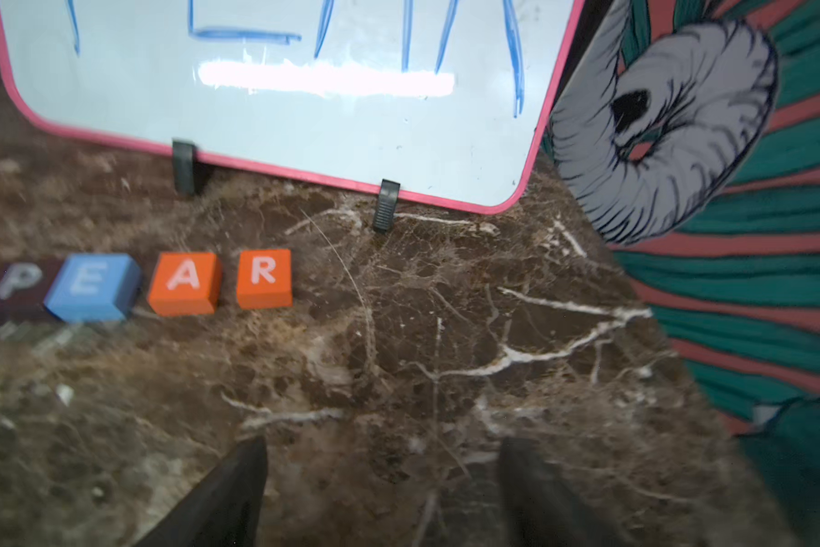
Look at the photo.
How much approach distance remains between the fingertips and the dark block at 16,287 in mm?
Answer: 70
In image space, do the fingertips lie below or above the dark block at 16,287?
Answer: below
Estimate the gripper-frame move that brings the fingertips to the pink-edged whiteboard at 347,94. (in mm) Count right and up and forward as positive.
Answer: -22, 99, 161
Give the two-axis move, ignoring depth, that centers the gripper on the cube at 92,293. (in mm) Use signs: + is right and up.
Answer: -146, 13
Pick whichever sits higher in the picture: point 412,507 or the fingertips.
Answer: the fingertips
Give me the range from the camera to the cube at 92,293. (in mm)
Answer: 155
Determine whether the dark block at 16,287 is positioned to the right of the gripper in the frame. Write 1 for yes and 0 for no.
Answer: 0
